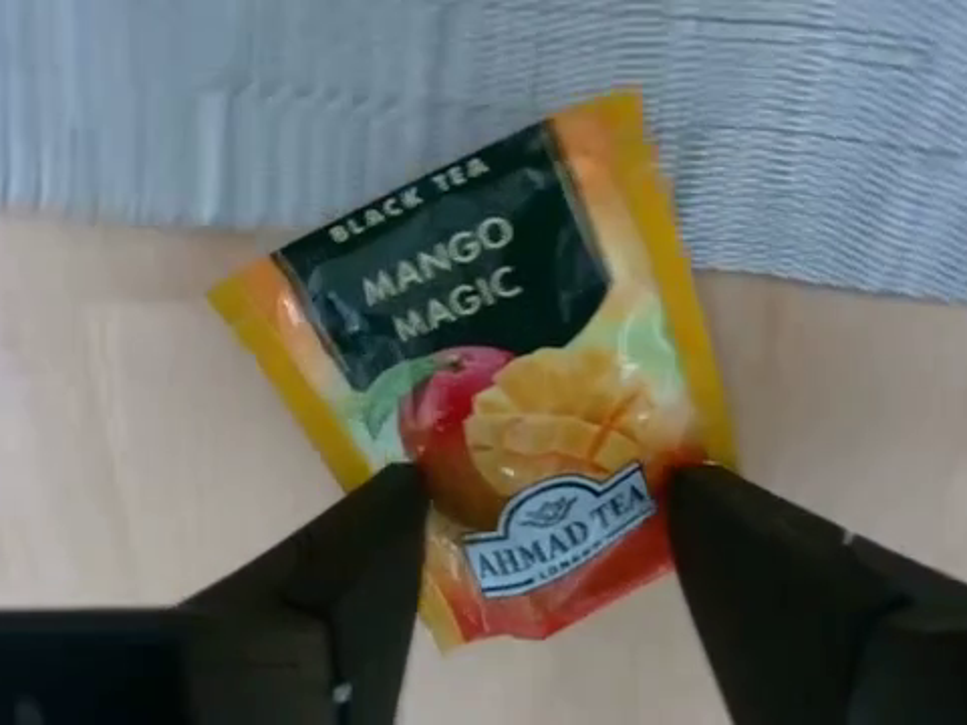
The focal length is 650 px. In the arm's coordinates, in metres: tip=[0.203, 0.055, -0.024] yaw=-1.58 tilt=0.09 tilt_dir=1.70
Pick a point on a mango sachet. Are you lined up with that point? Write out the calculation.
Mango sachet: at (500, 363)
Going straight down, the gripper lands at: (552, 477)
Gap right in the image ≈ -0.008 m
Gap up in the image ≈ 0.025 m
Image right, in the arm's axes = (cos(yaw), sin(yaw)) = (cos(-1.58), sin(-1.58)) = (-0.009, -1.000)
Image up, in the arm's axes = (-sin(yaw), cos(yaw)) = (1.000, -0.009)
Move = gap right × image right + gap up × image up = -0.008 × (-0.009, -1.000) + 0.025 × (1.000, -0.009) = (0.025, 0.008) m
New position = tip + move = (0.203, 0.055) + (0.025, 0.008) = (0.228, 0.063) m
Length of the move = √(0.025² + 0.008²) = 0.026 m
Lined up (within 0.02 m)? 0.026 ≥ 0.02, so no
